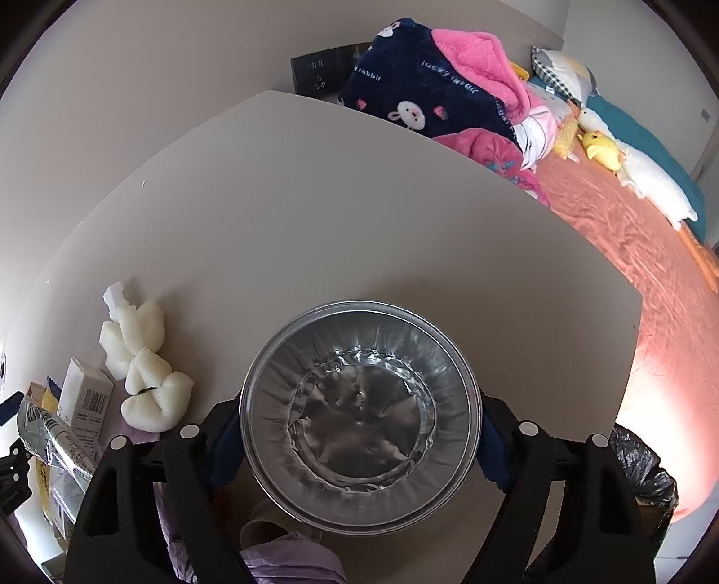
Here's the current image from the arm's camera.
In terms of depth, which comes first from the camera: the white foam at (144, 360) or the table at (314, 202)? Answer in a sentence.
The white foam is closer.
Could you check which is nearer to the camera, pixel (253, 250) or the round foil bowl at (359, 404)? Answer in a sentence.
It's the round foil bowl at (359, 404).
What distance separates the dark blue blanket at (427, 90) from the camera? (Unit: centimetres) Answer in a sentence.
The depth is 27.5 cm.
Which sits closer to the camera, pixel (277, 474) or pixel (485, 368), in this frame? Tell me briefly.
Pixel (277, 474).
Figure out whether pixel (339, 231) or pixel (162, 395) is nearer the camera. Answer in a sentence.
The closer one is pixel (162, 395).
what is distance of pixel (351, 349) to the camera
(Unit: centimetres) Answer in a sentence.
It's 10.7 cm away.
